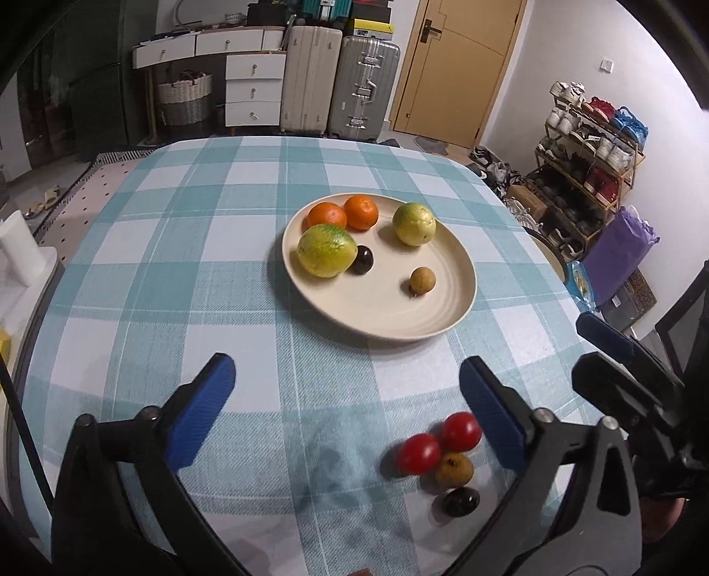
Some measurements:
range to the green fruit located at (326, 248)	23.8 cm
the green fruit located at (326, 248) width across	5.0 cm
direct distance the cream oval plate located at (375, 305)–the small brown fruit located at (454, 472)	16.8 cm
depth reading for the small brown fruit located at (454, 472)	14.5 cm
